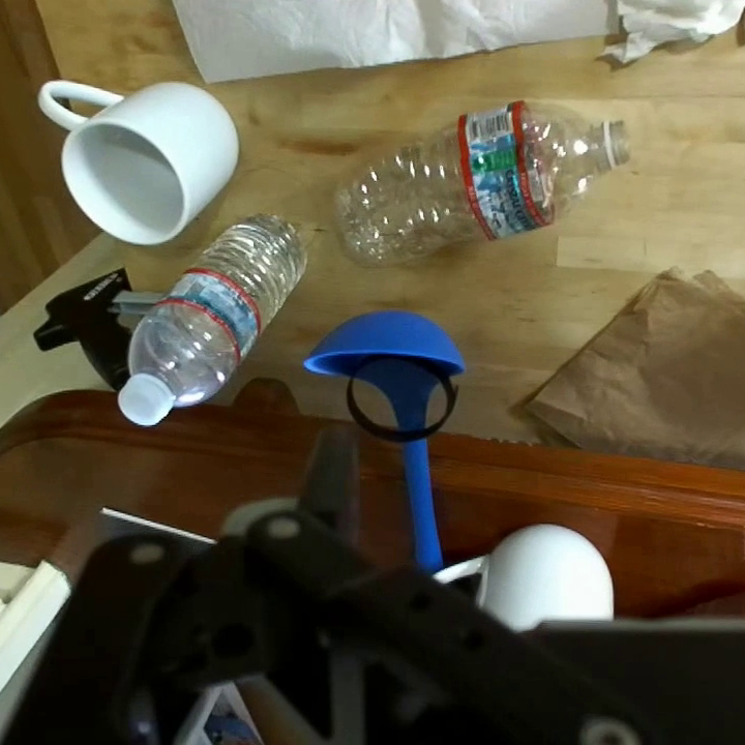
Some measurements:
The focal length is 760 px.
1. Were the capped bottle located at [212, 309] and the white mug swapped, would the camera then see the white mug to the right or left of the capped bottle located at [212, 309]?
left
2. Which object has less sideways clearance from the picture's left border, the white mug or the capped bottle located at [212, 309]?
the capped bottle
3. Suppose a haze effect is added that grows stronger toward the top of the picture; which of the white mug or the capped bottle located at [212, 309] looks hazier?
the capped bottle
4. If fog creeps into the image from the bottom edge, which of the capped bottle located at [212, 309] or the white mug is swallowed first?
the white mug
